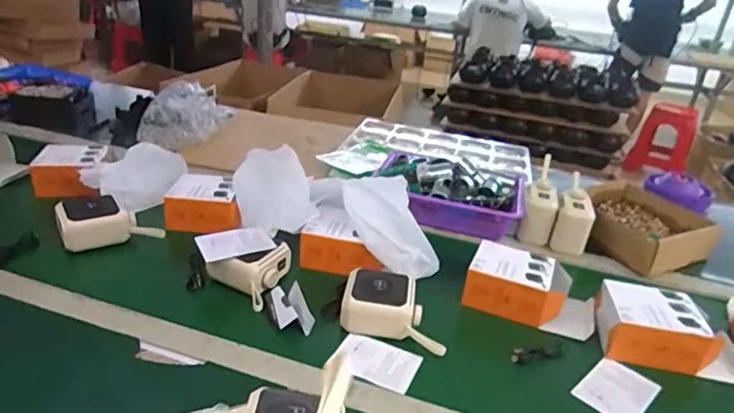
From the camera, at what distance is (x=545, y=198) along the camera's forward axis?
2.892 ft

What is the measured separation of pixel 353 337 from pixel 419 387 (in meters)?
0.11

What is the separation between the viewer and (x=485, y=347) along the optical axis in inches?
26.53

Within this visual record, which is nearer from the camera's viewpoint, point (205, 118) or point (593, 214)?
point (593, 214)

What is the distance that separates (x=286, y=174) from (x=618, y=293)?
52.2cm

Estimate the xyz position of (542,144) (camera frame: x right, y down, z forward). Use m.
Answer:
(0.868, -0.305, 2.531)

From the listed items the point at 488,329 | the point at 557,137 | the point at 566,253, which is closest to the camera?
the point at 488,329

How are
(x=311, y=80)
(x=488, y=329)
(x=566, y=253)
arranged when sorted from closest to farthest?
(x=488, y=329) < (x=566, y=253) < (x=311, y=80)

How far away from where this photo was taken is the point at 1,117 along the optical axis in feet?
4.02

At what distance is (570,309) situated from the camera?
74.3cm

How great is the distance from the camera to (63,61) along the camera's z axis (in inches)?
80.56

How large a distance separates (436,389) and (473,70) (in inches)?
84.06

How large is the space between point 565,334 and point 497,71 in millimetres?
2034

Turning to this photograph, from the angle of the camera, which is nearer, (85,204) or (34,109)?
(85,204)

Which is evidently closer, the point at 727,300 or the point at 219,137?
the point at 727,300

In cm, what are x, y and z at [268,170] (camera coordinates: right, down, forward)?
(-16.2, -6.0, 84.0)

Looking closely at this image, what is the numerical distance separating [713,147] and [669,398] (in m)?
1.50

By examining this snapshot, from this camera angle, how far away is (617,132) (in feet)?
7.82

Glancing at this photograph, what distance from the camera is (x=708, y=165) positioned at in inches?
73.43

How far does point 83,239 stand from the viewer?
77.5 cm

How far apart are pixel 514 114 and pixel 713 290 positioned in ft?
5.70

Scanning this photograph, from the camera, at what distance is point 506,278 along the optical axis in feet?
2.32

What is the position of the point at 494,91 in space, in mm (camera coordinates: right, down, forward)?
(631, -571, 2525)
